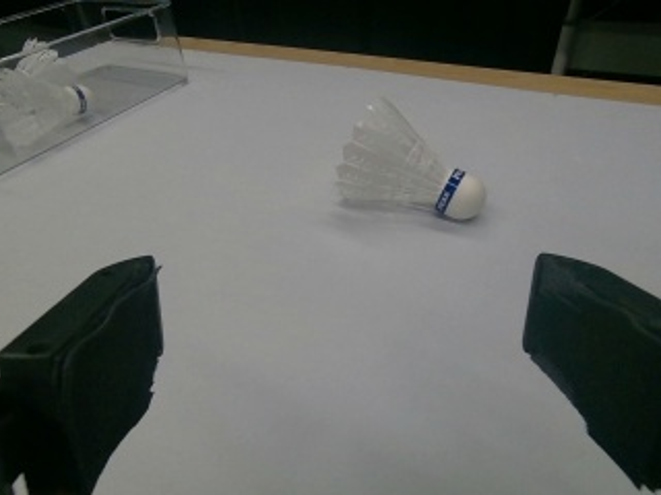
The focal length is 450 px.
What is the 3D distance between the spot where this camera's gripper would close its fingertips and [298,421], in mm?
85

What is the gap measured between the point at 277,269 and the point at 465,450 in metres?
0.12

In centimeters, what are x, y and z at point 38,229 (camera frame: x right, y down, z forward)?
(-18.9, -1.1, 27.9)

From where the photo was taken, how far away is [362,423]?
170 millimetres

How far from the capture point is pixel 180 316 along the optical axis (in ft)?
0.71

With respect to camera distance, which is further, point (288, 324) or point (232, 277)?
point (232, 277)

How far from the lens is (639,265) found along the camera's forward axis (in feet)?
0.74

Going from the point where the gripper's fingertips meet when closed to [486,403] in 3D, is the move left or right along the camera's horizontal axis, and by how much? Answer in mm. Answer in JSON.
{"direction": "right", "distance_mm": 57}

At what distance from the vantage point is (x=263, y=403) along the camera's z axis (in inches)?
7.00

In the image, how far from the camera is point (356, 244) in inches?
9.83

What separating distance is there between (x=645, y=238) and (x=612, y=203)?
33 millimetres

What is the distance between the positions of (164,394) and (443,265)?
5.75 inches

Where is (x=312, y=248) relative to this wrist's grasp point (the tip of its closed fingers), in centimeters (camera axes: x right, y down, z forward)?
(-1.2, -0.6, 13.7)

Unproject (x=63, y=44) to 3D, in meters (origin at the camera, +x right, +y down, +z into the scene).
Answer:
(-0.219, -0.167, 0.353)

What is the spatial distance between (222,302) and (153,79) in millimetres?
323

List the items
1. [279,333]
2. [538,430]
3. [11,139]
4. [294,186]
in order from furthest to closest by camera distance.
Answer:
[11,139] > [294,186] > [279,333] > [538,430]

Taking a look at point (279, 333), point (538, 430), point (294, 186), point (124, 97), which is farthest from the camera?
point (124, 97)

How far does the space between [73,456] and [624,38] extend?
69.20 inches

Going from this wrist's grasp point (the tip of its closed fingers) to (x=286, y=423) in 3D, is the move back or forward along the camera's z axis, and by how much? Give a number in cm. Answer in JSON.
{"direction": "forward", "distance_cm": 5.8}

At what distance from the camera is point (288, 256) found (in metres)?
0.24

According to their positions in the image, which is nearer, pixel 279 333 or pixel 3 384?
pixel 3 384

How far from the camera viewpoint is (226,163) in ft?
1.08

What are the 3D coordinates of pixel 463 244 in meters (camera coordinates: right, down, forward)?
(0.071, -0.002, 0.245)

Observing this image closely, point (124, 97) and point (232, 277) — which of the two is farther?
point (124, 97)

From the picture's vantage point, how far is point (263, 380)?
18.6 cm

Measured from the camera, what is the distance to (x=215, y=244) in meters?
0.26

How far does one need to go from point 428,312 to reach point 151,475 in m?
0.13
